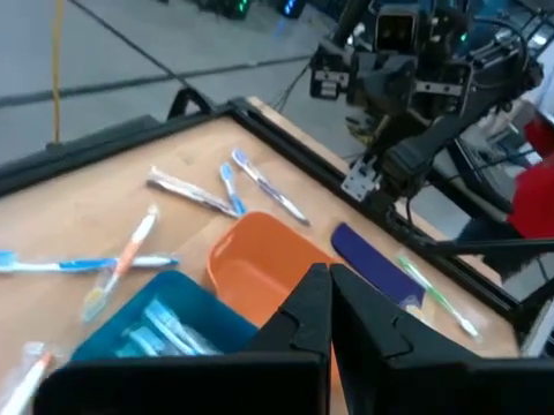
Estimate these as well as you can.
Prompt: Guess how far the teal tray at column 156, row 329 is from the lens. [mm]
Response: Close to 323 millimeters.

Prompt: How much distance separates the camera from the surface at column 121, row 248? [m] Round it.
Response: 0.42 meters from the camera.

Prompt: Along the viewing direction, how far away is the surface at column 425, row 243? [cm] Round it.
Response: Roughly 74 centimeters.

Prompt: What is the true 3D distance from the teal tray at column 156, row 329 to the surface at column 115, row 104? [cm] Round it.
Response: Straight line: 222 centimeters.

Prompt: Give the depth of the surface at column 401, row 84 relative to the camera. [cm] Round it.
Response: Its depth is about 40 centimeters.

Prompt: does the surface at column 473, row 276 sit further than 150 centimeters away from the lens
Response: No

